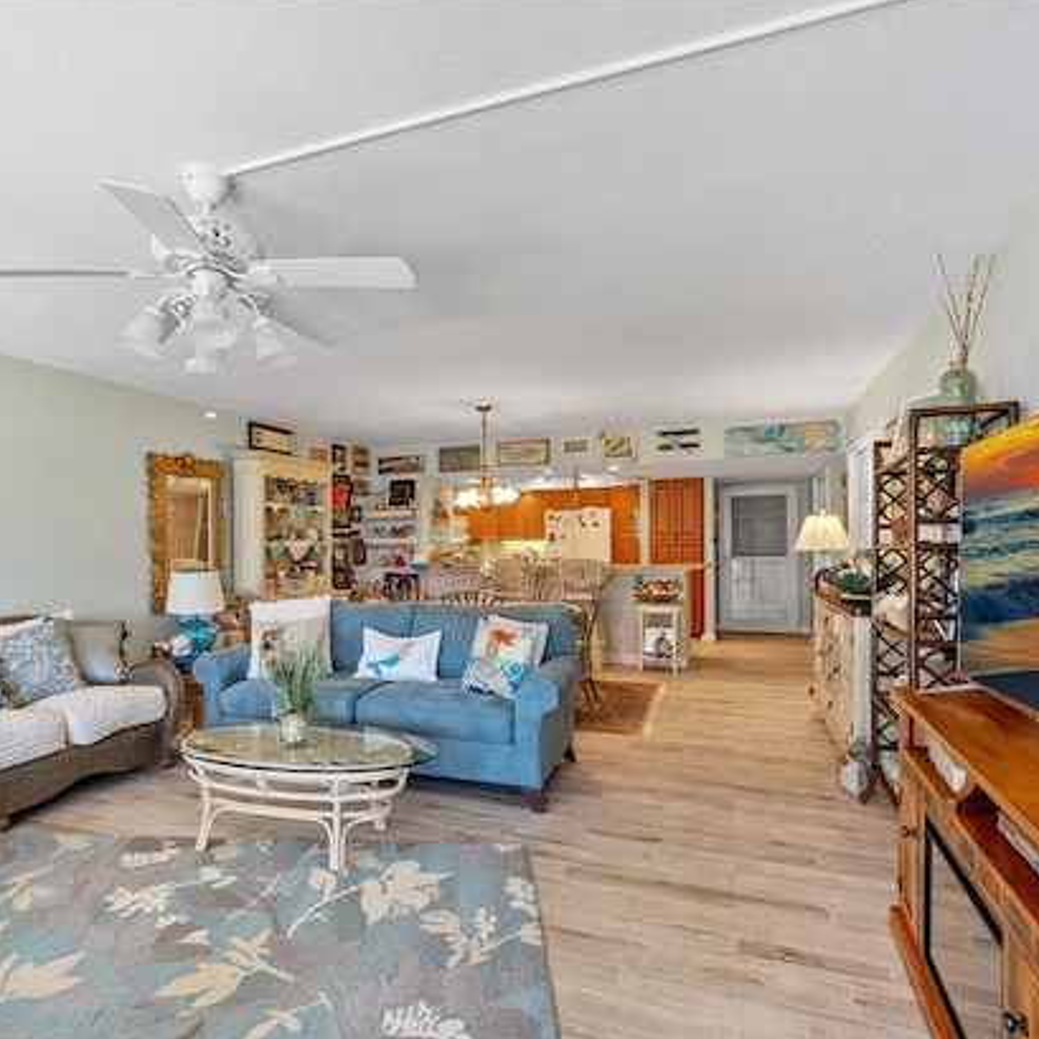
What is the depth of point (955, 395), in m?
2.65
